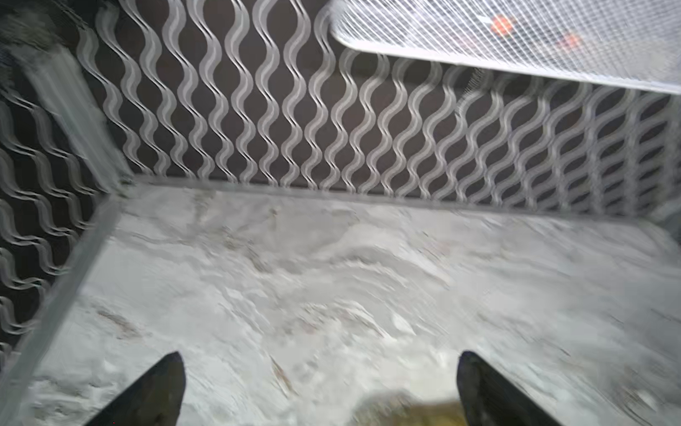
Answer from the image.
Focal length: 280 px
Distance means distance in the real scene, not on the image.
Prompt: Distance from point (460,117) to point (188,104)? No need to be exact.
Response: 45 cm

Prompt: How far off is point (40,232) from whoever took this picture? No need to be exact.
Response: 38 cm

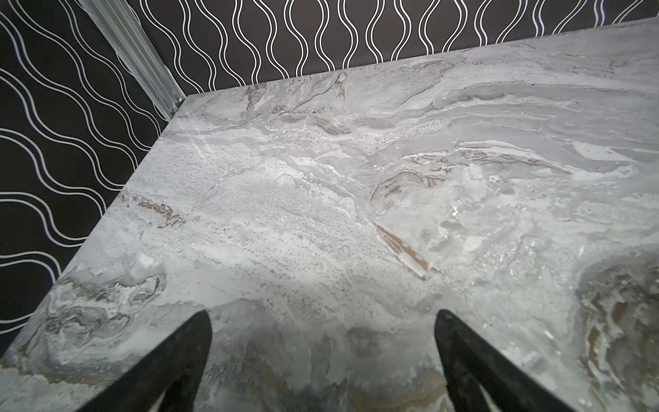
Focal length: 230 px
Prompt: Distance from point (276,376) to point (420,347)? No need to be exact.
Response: 8 cm

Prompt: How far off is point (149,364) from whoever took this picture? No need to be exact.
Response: 7 cm

